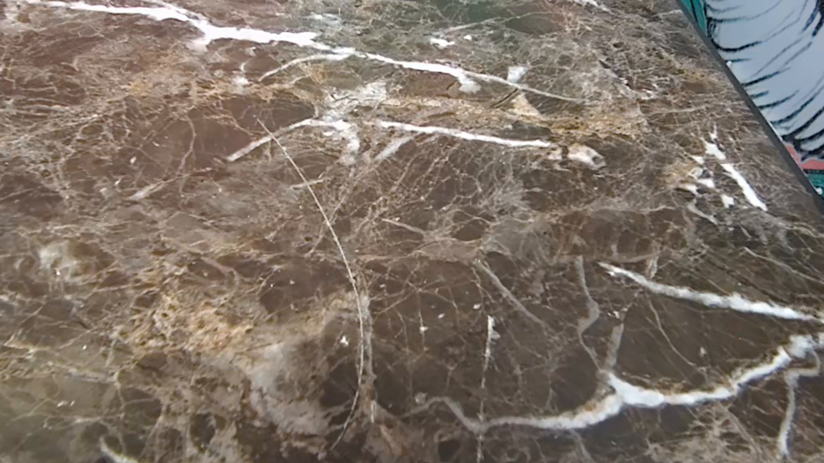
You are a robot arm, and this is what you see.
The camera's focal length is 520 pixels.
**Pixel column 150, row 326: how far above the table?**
roughly 0.0 centimeters

